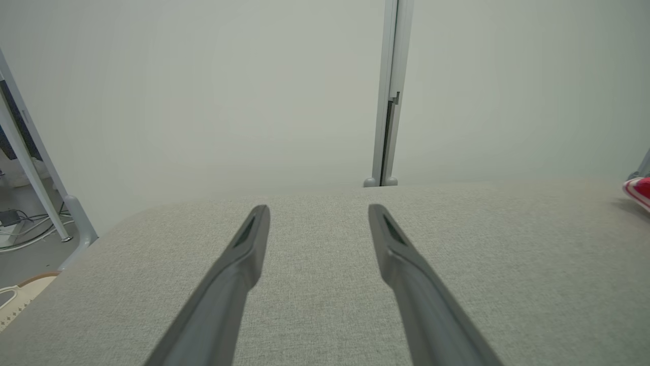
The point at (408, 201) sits 0.425 m from the camera.
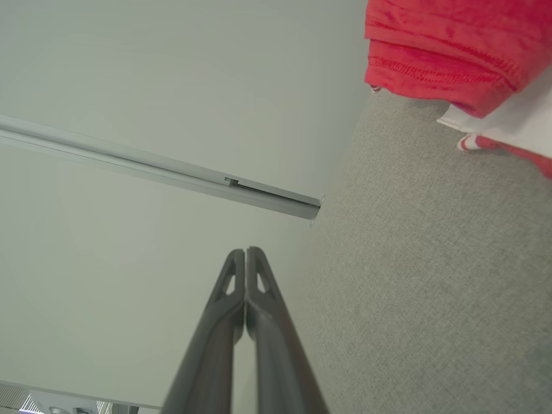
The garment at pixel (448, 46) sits 0.163 m from the camera.
